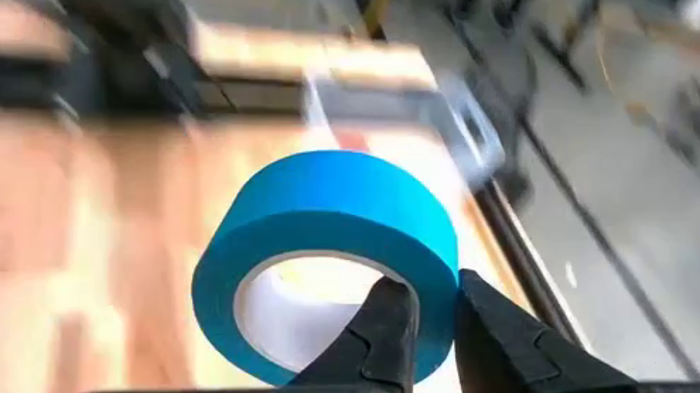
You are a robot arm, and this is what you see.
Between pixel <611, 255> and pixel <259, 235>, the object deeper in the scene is pixel <611, 255>.
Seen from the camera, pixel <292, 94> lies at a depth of 23 in.
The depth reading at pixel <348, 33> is 97 in.
